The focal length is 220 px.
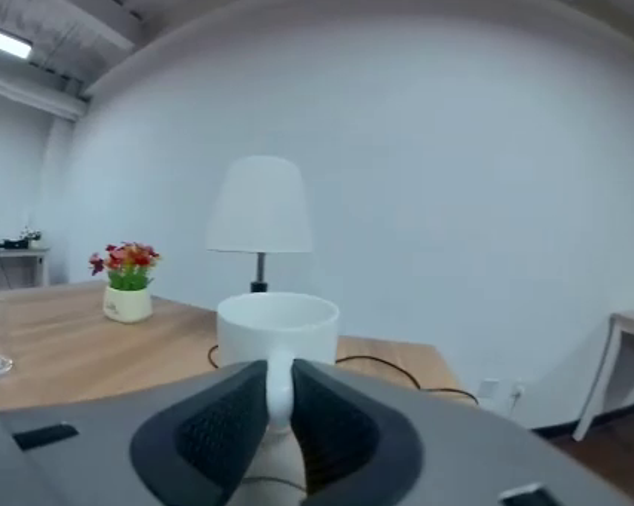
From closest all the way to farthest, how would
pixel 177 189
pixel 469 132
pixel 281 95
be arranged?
1. pixel 469 132
2. pixel 281 95
3. pixel 177 189

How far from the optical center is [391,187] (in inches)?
30.43

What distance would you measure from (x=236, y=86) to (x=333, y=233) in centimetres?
93.5

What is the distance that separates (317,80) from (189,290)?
117.9 cm

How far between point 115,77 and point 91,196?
1.313 meters

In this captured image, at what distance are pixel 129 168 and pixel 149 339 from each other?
1452 millimetres

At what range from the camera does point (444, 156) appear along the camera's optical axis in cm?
73.2

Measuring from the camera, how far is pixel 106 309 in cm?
38.8

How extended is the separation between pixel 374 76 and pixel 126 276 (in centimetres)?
110.3

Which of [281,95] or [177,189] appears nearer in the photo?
[281,95]

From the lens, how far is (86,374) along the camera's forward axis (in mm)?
202

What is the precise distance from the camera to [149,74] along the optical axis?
118.8 cm

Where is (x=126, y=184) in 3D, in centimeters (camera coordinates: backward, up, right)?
(-116.2, 47.5, -128.1)

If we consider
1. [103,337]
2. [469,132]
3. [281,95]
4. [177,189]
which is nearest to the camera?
[103,337]

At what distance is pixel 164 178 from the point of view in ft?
3.518

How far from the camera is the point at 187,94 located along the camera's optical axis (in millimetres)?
1058

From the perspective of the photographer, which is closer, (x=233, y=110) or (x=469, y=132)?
(x=469, y=132)

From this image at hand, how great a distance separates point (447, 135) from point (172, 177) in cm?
132.6

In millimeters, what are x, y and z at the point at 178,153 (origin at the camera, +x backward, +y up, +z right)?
(-1050, 571, -765)

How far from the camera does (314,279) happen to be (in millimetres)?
827

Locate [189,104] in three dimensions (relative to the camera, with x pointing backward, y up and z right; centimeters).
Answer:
(-104.8, 89.8, -73.2)

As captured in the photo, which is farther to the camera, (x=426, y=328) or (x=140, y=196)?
(x=140, y=196)

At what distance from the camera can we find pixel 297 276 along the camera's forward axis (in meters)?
0.837
